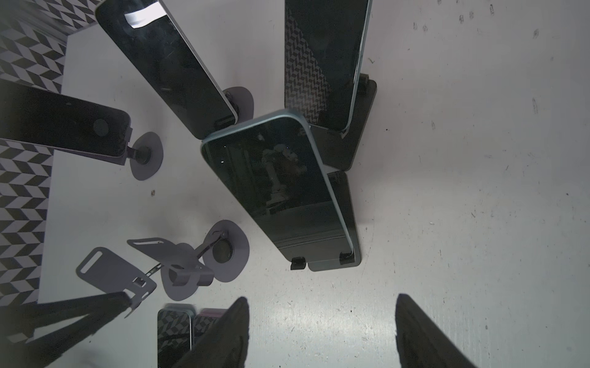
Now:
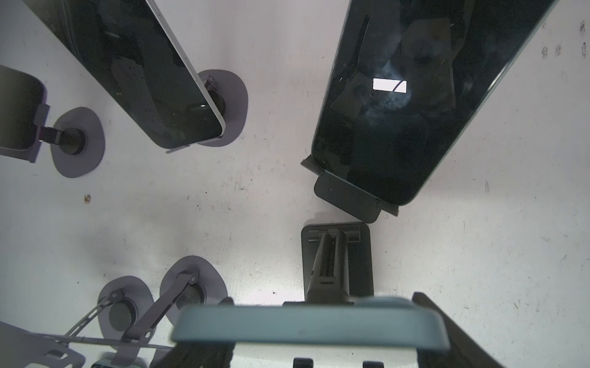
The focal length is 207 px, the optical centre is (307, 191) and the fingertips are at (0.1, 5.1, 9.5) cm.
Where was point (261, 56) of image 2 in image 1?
[260, 71]
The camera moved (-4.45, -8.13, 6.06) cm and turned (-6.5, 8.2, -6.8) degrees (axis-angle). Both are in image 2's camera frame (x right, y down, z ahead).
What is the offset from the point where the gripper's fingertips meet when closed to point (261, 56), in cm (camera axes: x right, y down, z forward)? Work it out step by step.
Same point in image 1: (260, 71)
Lens distortion: small, but non-square pixels can throw off triangulation
Estimated depth ≈ 23.6 cm
Right of the camera ≈ -5.3 cm
Down from the camera ≈ -14.5 cm
From the fingertips = (right, down, depth) - fingertips = (-5.3, -14.5, 23.6) - (0.1, 5.1, 9.5) = (-5.4, -19.6, 14.1) cm
Between the fingers? no
